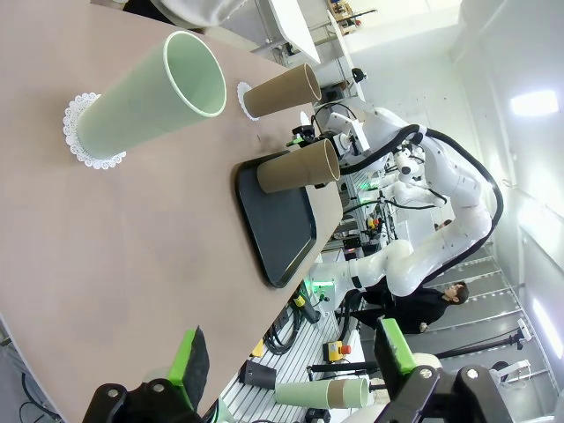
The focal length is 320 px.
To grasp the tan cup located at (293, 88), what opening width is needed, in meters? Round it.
Around 0.07m.
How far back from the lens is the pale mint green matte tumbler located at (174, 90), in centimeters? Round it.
Around 23cm.
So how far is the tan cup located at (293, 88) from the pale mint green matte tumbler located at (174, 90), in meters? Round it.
Around 0.43m.
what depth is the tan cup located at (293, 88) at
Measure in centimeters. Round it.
Around 62cm.
